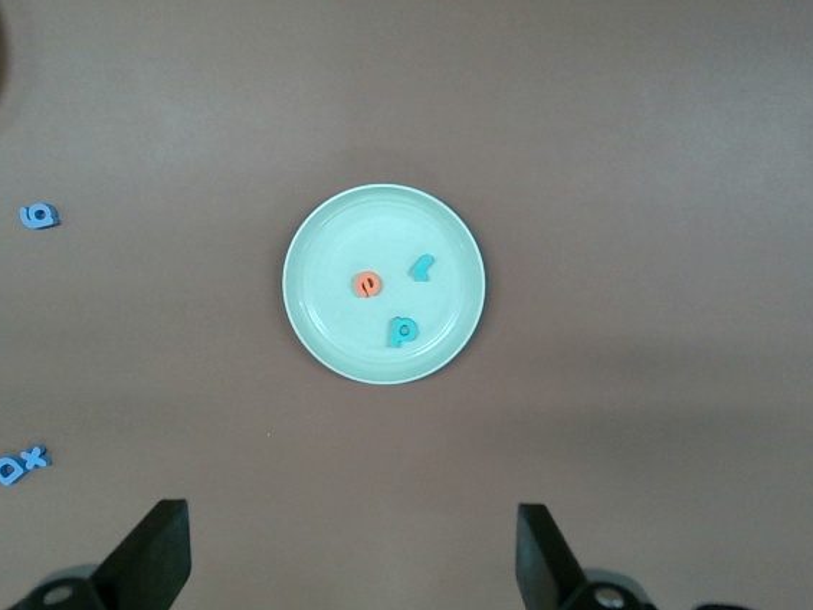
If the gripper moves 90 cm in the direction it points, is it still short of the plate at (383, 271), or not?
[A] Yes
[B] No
[B] No
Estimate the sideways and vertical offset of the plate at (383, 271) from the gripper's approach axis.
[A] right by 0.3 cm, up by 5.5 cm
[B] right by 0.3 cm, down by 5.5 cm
[A] right by 0.3 cm, up by 5.5 cm
